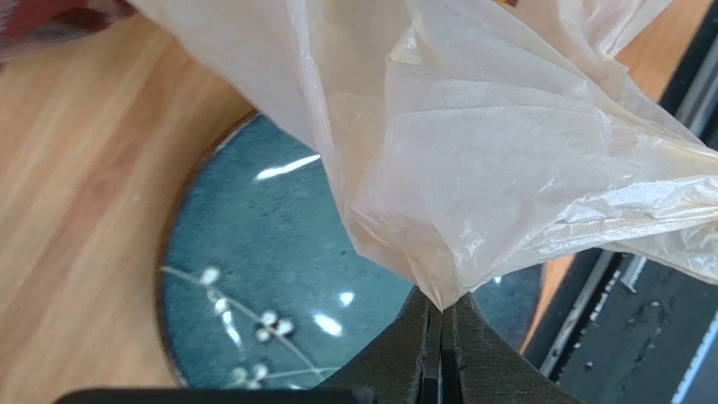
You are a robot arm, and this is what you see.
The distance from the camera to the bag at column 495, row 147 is 4.9 inches.
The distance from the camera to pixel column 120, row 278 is 11.2 inches.
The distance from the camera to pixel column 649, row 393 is 15.8 inches.
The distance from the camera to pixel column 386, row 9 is 5.4 inches.
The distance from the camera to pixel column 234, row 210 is 11.0 inches.
